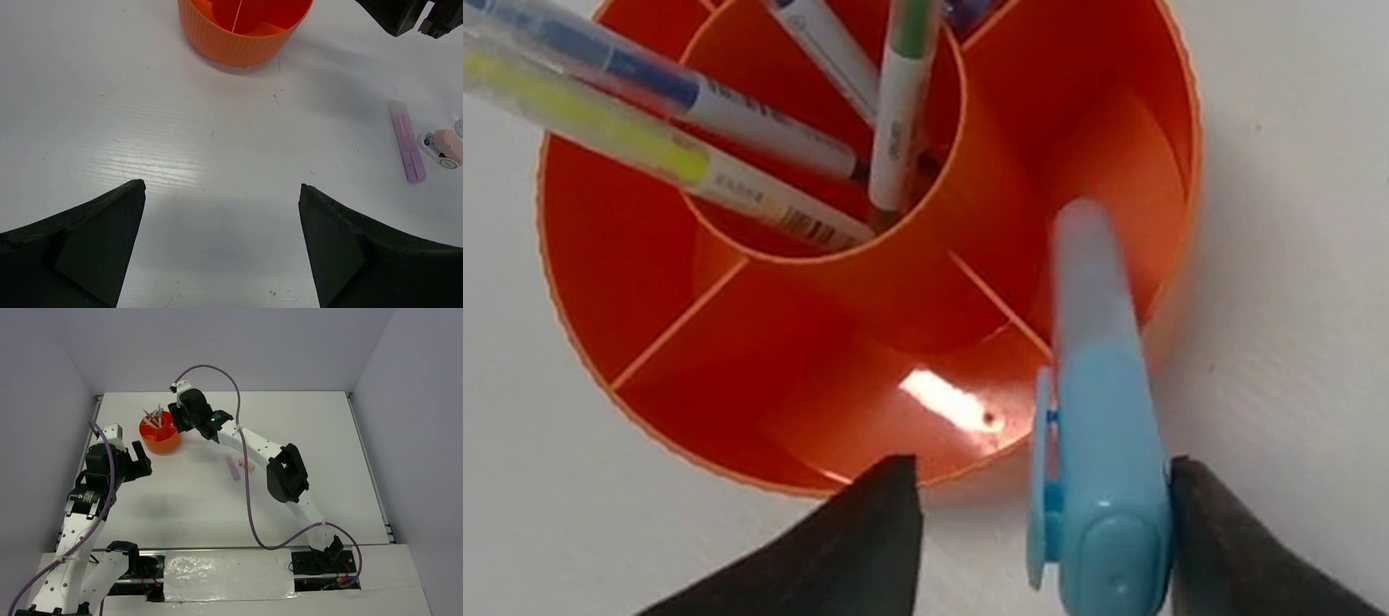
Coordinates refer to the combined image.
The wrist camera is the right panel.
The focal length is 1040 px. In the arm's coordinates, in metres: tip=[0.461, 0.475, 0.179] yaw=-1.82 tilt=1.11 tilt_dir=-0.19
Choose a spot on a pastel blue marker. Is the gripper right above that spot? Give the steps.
Pastel blue marker: pixel (1101, 425)
Going straight down, the gripper lands at: (1039, 483)
Offset right in the image ≈ 0.008 m
Offset up in the image ≈ 0.008 m
Image right, in the arm's axes = (cos(yaw), sin(yaw)) = (cos(-1.82), sin(-1.82)) = (-0.247, -0.969)
Image up, in the arm's axes = (-sin(yaw), cos(yaw)) = (0.969, -0.247)
Move = offset right × image right + offset up × image up = 0.008 × (-0.247, -0.969) + 0.008 × (0.969, -0.247) = (0.006, -0.010) m
New position = tip + move = (0.461, 0.475) + (0.006, -0.010) = (0.467, 0.465) m
Distance to move = √(0.006² + (-0.010)²) = 0.012 m
Lined up (within 0.02 m)? 0.012 < 0.02, so yes
